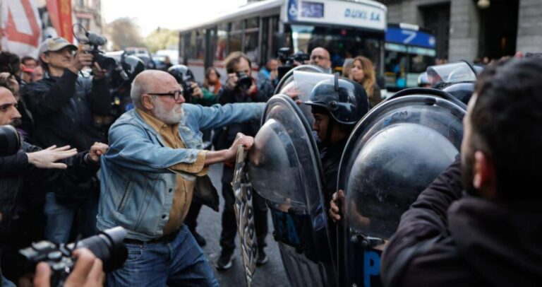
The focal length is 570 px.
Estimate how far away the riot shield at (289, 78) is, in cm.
368.0
